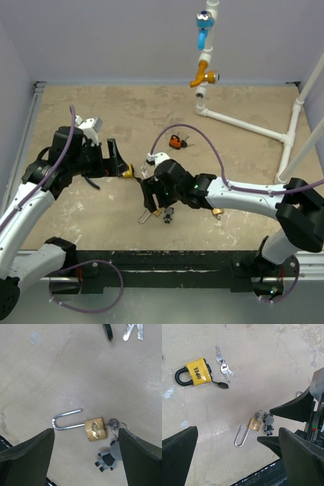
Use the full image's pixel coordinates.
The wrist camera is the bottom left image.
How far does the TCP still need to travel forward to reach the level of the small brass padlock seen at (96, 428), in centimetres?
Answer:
3.4 cm more.
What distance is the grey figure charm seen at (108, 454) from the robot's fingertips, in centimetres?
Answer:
roughly 7.2 cm
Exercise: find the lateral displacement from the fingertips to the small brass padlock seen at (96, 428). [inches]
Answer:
Roughly 0.6 in to the right.
